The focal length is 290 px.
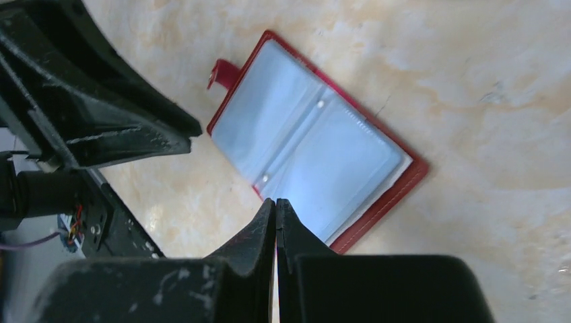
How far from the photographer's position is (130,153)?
20.8 centimetres

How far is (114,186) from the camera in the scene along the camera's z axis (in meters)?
0.376

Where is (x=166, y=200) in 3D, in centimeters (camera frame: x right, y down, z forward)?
(-12.8, 3.9, 31.2)

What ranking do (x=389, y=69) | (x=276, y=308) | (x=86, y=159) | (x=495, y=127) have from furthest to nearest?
(x=86, y=159) → (x=389, y=69) → (x=495, y=127) → (x=276, y=308)

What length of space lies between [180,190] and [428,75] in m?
0.245

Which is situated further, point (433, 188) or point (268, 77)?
point (268, 77)

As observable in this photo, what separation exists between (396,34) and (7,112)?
0.797ft

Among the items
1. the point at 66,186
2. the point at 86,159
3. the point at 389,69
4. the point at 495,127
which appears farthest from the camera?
the point at 66,186

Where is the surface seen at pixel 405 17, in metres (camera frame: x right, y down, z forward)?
(0.072, -0.088, 0.173)

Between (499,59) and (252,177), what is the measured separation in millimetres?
173

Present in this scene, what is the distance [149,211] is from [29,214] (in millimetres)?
172

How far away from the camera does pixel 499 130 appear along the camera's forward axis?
148 mm

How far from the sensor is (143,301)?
0.031 meters

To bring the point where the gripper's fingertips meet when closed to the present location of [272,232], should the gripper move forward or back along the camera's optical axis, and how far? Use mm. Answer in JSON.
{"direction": "back", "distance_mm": 50}

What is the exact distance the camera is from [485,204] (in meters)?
0.152

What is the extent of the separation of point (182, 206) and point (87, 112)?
135mm

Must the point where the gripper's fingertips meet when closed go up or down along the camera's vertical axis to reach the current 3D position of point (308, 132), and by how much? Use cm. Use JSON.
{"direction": "up", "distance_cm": 4.2}

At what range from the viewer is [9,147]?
0.580m

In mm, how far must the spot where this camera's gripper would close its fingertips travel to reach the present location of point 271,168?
73

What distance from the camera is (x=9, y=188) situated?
344 mm

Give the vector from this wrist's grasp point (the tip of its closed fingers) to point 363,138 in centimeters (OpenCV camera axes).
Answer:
(5.2, -3.6, 3.1)

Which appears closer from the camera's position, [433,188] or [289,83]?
[433,188]

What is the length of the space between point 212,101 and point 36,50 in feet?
0.424

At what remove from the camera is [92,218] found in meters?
0.391

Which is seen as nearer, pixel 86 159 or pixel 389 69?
pixel 389 69

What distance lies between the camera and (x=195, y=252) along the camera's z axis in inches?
11.29

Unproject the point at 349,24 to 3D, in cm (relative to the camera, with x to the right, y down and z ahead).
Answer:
(4.2, -9.3, 19.3)
